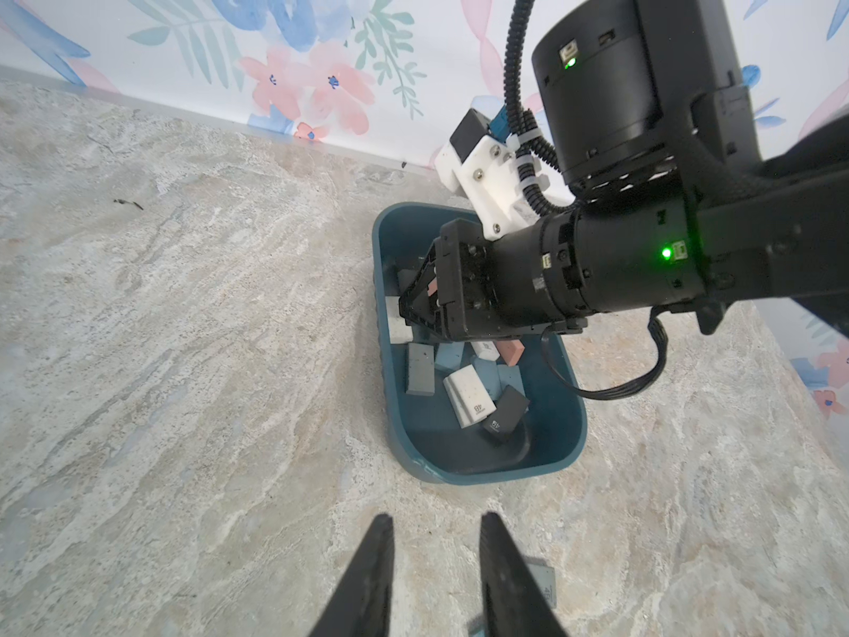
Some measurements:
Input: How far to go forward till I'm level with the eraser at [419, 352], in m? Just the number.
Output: 0.218
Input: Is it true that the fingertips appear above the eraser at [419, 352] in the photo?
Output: no
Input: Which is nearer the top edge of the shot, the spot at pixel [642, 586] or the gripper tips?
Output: the gripper tips
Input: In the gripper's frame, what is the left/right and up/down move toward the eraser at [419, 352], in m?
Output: 0.017 to the left and 0.082 down
